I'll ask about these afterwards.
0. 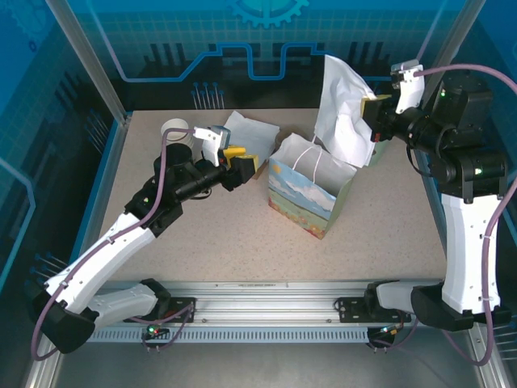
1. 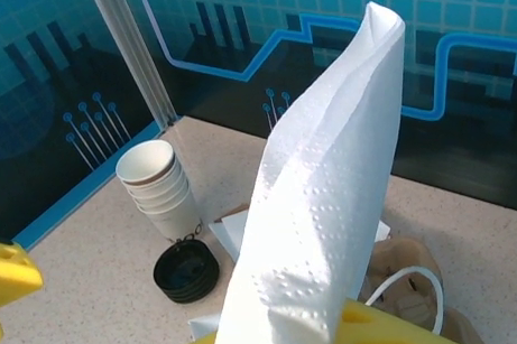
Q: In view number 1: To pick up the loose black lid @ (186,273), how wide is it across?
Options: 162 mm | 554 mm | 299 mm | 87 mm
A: 87 mm
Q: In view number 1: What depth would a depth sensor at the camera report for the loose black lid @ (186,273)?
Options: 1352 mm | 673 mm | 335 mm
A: 673 mm
